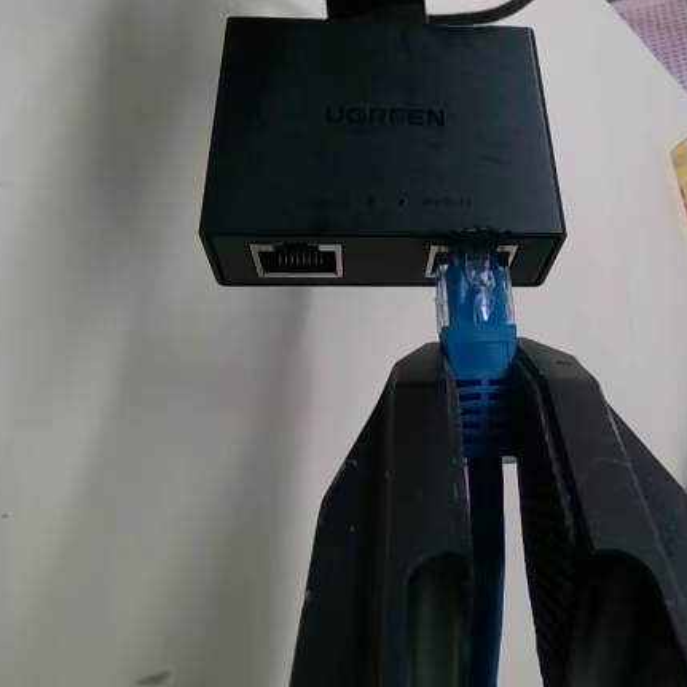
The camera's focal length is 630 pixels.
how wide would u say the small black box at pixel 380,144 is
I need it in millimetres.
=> Approximately 60 mm
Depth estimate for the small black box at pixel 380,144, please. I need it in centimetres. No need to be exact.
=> Approximately 11 cm
